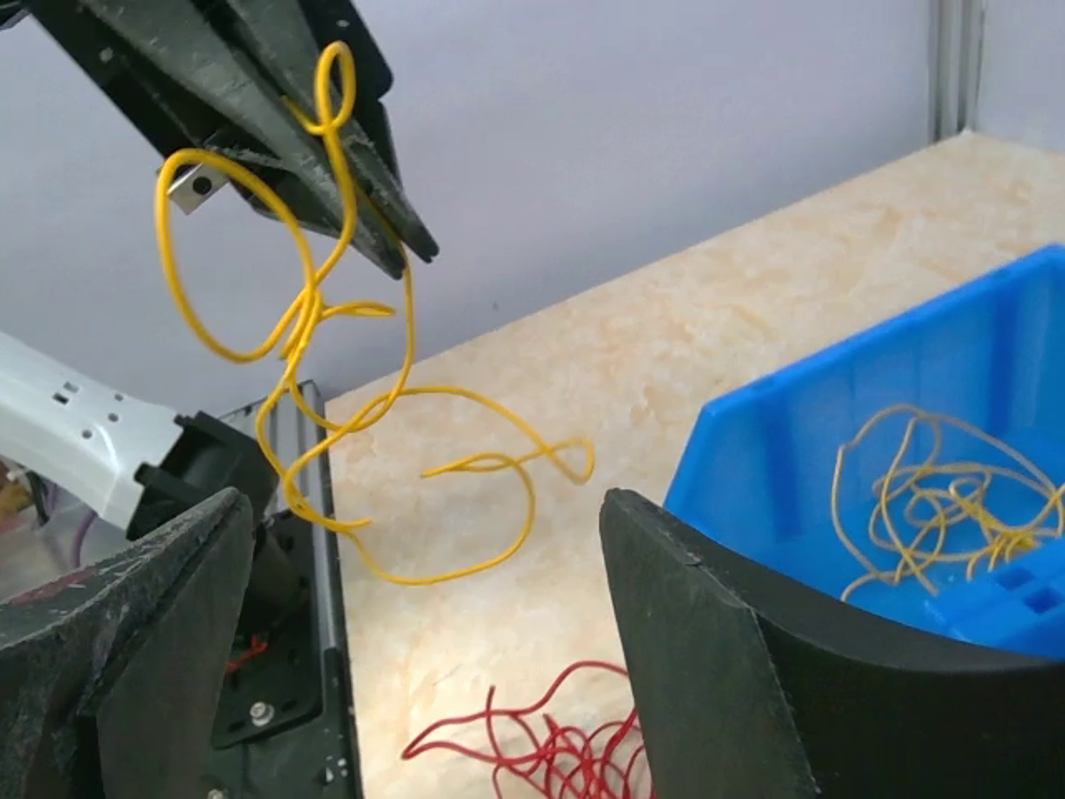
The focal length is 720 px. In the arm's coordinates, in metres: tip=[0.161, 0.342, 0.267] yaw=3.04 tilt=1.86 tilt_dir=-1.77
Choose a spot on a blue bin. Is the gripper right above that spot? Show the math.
Blue bin: at (1020, 357)
Spot straight below the gripper: below the picture
Gap right in the picture ≈ 0.273 m
Gap up in the picture ≈ 0.223 m
Picture right, in the arm's axes = (cos(yaw), sin(yaw)) = (cos(3.04), sin(3.04)) = (-0.995, 0.101)
Picture up, in the arm's axes = (-sin(yaw), cos(yaw)) = (-0.101, -0.995)
Move = gap right × picture right + gap up × picture up = 0.273 × (-0.995, 0.101) + 0.223 × (-0.101, -0.995) = (-0.294, -0.194) m
Goal = tip + move = (0.161, 0.342) + (-0.294, -0.194) = (-0.133, 0.148) m
Length of the move = √((-0.294)² + (-0.194)²) = 0.352 m
Lined up (within 0.02 m)? 0.352 ≥ 0.02, so no
